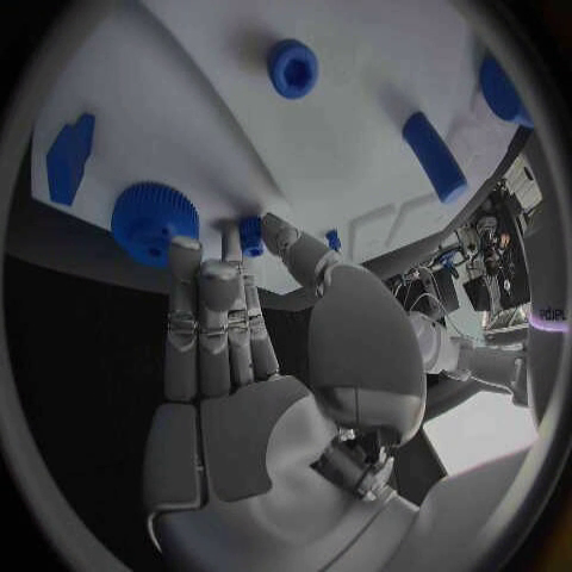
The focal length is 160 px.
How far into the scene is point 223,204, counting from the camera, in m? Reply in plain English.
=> 0.103 m, roughly.
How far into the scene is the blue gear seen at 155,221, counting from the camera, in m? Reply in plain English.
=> 0.072 m, roughly.
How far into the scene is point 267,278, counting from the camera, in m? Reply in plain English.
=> 0.250 m, roughly.
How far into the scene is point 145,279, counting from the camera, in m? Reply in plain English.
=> 0.165 m, roughly.
